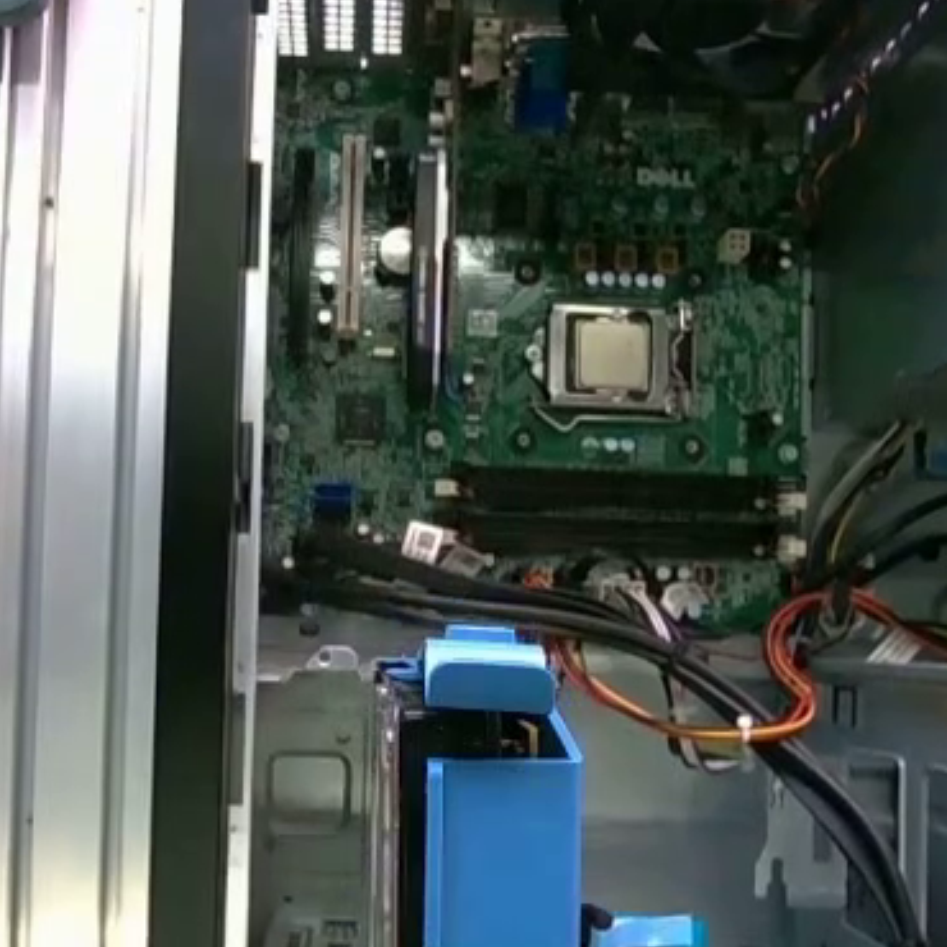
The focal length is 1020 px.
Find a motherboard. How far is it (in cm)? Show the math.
Pixel: (541, 293)
Edge pixels: (531, 563), (547, 31)
Size in pixels = sqrt((547 - 531)^2 + (563 - 31)^2) = 532 px
Physical size ≈ 22.0 cm
Distance from the camera = focal length * physical size / size in pixels = 1020 * 22.0 / 532 = 42.2 cm
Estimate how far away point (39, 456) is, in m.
0.45
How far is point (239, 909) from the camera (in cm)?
28.2
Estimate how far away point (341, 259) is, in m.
0.43
